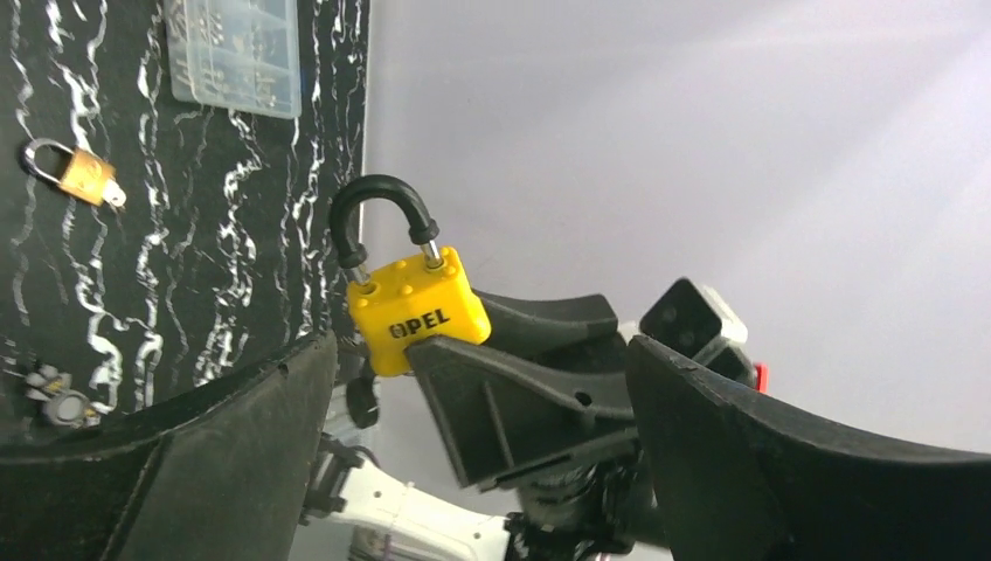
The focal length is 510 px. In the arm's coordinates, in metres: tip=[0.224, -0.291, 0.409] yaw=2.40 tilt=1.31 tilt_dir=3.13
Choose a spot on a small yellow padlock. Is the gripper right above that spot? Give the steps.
Small yellow padlock: pixel (414, 303)
Spot straight below the gripper: left of the image
Offset right in the image ≈ 0.024 m
Offset up in the image ≈ 0.005 m
Image right, in the arm's axes = (cos(yaw), sin(yaw)) = (cos(2.40), sin(2.40)) = (-0.737, 0.675)
Image up, in the arm's axes = (-sin(yaw), cos(yaw)) = (-0.675, -0.737)
Move = offset right × image right + offset up × image up = 0.024 × (-0.737, 0.675) + 0.005 × (-0.675, -0.737) = (-0.021, 0.013) m
New position = tip + move = (0.224, -0.291) + (-0.021, 0.013) = (0.203, -0.278) m
Length of the move = √((-0.021)² + 0.013²) = 0.025 m
Lined up (within 0.02 m)? 0.025 ≥ 0.02, so no
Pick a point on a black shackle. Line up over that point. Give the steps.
Black shackle: pixel (387, 187)
Spot straight below the gripper: left of the image
Offset right in the image ≈ 0.016 m
Offset up in the image ≈ 0.046 m
Image right, in the arm's axes = (cos(yaw), sin(yaw)) = (cos(2.40), sin(2.40)) = (-0.737, 0.675)
Image up, in the arm's axes = (-sin(yaw), cos(yaw)) = (-0.675, -0.737)
Move = offset right × image right + offset up × image up = 0.016 × (-0.737, 0.675) + 0.046 × (-0.675, -0.737) = (-0.043, -0.023) m
New position = tip + move = (0.224, -0.291) + (-0.043, -0.023) = (0.181, -0.314) m
Length of the move = √((-0.043)² + (-0.023)²) = 0.049 m
Already lined up (within 0.02 m)? 0.049 ≥ 0.02, so no
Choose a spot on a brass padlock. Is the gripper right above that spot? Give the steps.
Brass padlock: pixel (88, 181)
Spot straight below the gripper: left of the image
Offset right in the image ≈ 0.140 m
Offset up in the image ≈ 0.056 m
Image right, in the arm's axes = (cos(yaw), sin(yaw)) = (cos(2.40), sin(2.40)) = (-0.737, 0.675)
Image up, in the arm's axes = (-sin(yaw), cos(yaw)) = (-0.675, -0.737)
Move = offset right × image right + offset up × image up = 0.140 × (-0.737, 0.675) + 0.056 × (-0.675, -0.737) = (-0.141, 0.053) m
New position = tip + move = (0.224, -0.291) + (-0.141, 0.053) = (0.083, -0.238) m
Length of the move = √((-0.141)² + 0.053²) = 0.151 m
Lined up (within 0.02 m)? 0.151 ≥ 0.02, so no
